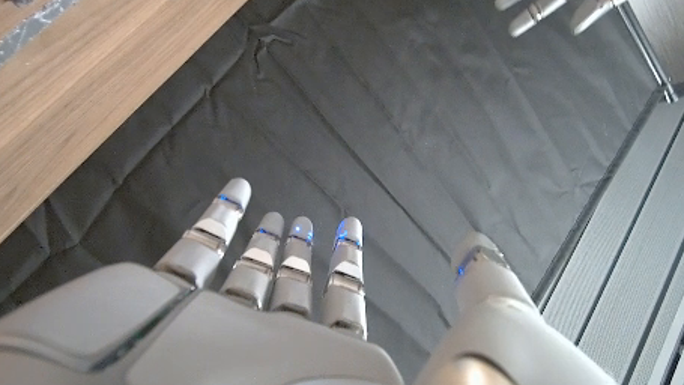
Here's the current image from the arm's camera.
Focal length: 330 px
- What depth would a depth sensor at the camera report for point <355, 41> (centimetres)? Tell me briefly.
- The z-distance from the camera to point <355, 41> is 64.2 cm.
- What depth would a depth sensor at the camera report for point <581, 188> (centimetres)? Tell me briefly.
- The z-distance from the camera to point <581, 188> is 84.4 cm.
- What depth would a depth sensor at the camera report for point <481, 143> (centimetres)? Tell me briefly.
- The z-distance from the camera to point <481, 143> is 73.5 cm.
